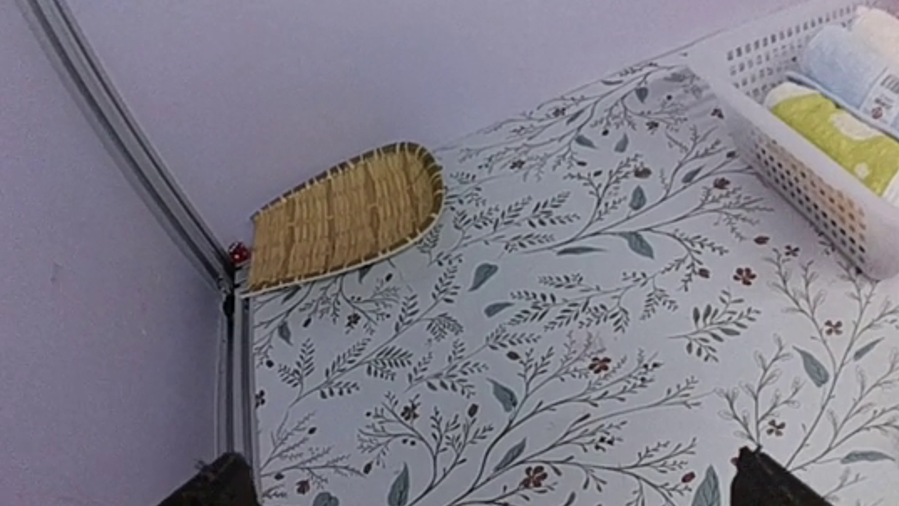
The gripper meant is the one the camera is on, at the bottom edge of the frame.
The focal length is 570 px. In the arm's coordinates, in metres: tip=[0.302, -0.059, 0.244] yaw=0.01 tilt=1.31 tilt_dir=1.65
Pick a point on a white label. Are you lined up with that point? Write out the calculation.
White label: pixel (893, 89)
Where the gripper would land, going straight down: below the image
Offset right in the image ≈ 0.262 m
Offset up in the image ≈ 0.270 m
Image right, in the arm's axes = (cos(yaw), sin(yaw)) = (cos(0.01), sin(0.01)) = (1.000, 0.010)
Image up, in the arm's axes = (-sin(yaw), cos(yaw)) = (-0.010, 1.000)
Move = offset right · image right + offset up · image up = 0.262 · (1.000, 0.010) + 0.270 · (-0.010, 1.000) = (0.259, 0.273) m
Goal = tip + move = (0.302, -0.059) + (0.259, 0.273) = (0.561, 0.214) m
Length of the move = √(0.259² + 0.273²) = 0.376 m
Lined up (within 0.02 m)? 0.376 ≥ 0.02, so no
